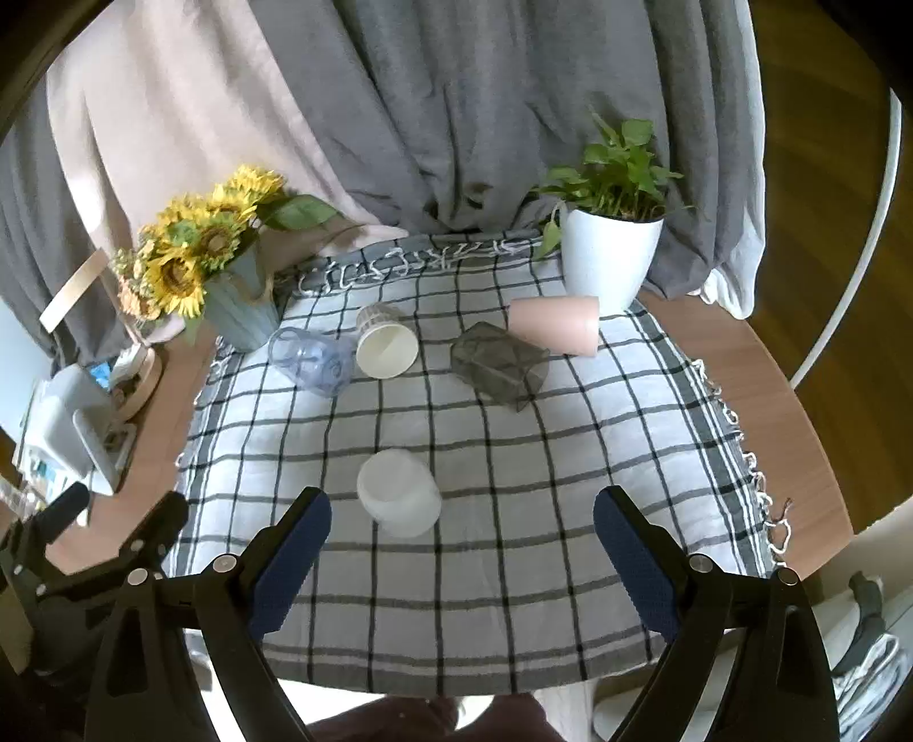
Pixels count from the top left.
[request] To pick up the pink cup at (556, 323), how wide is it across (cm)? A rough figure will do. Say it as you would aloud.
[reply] Six centimetres
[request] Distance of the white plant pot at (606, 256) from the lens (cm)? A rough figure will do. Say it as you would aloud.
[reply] Thirty-eight centimetres
